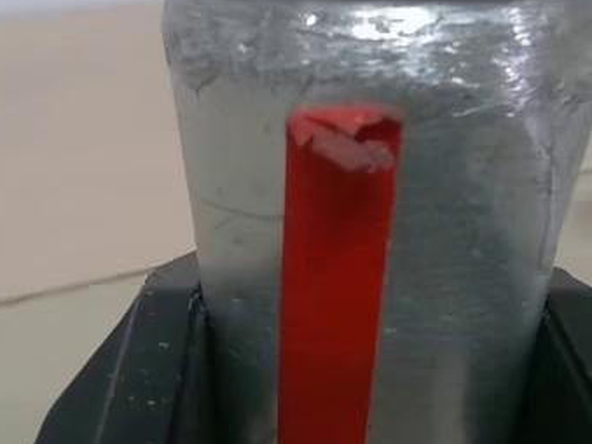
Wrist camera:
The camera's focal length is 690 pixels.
Is point (409, 240) nearer than 3.9 in to the camera or not? -> yes
From the camera's point of view, is point (236, 355) more than 1 in away? -> yes
Let me know the depth of point (336, 383). (Unit: inches) Answer in a sentence. -> Point (336, 383) sits about 2.6 in away.
what depth is point (458, 294) at
(Unit: inches) Tell me briefly. -> 2.5 in or so.
